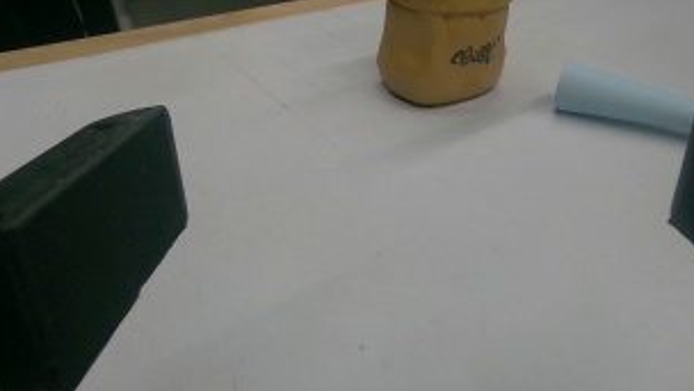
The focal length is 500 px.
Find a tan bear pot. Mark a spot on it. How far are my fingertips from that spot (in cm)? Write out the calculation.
Where the fingertips would meet: at (426, 134), depth ~ 10.8 cm
Tan bear pot: at (441, 40), depth ~ 28.8 cm
Forward = object depth - fingertip depth = 28.8 - 10.8 = 18.0 cm
Right of the fingertips ~ 1.7 cm
Down from the fingertips ~ -6.3 cm
Distance = sqrt(forward**2 + right**2 + down**2) = sqrt(18.0**2 + 1.7**2 + (-6.3)**2) = 19.1 cm
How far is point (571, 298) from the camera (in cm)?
19.0
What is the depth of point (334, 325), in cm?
17.5
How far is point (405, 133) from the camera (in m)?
0.29
